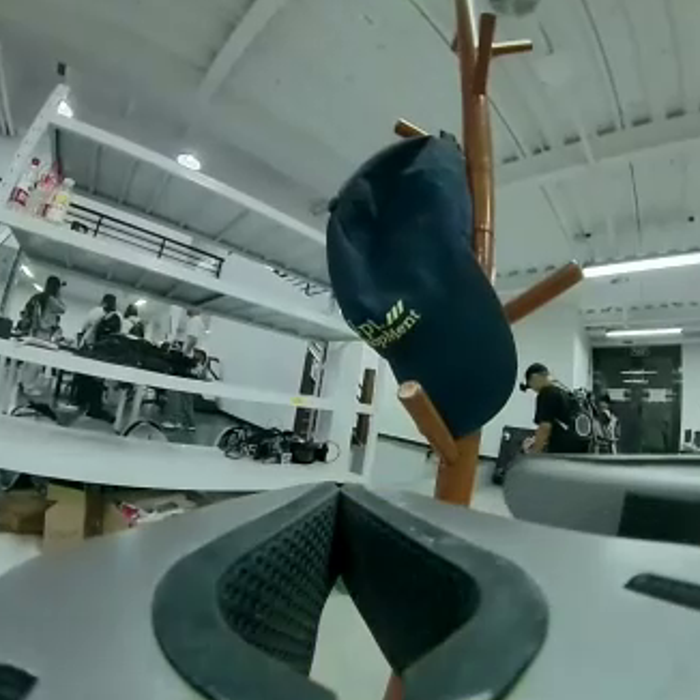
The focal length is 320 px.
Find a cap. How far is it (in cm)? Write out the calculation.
Pixel: (413, 293)
Edges: (341, 313), (482, 274)
Size in the image = √((482 − 341)² + (313 − 274)²) = 146 px
Real size ≈ 10.9 cm
Depth = focal length × real size ÷ size in the image = 320 × 10.9 ÷ 146 = 23.9 cm
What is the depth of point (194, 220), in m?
1.58
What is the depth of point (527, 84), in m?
1.39
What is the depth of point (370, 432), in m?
1.78
